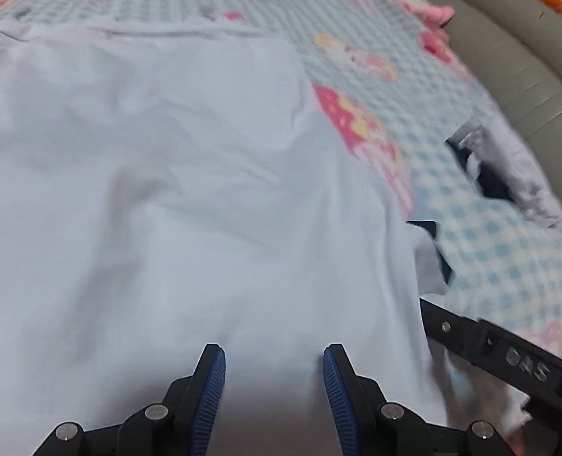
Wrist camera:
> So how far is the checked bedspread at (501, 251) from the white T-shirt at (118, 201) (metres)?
It comes to 0.352 metres.
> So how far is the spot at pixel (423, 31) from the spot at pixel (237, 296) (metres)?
It comes to 0.829 metres.
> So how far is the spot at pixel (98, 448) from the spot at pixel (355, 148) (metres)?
It comes to 0.290 metres.
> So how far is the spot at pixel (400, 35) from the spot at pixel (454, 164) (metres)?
It comes to 0.476 metres.
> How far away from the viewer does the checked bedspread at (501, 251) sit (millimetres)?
About 279 millimetres.
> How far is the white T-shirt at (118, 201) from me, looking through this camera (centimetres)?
Somewhere near 13.2 centimetres.
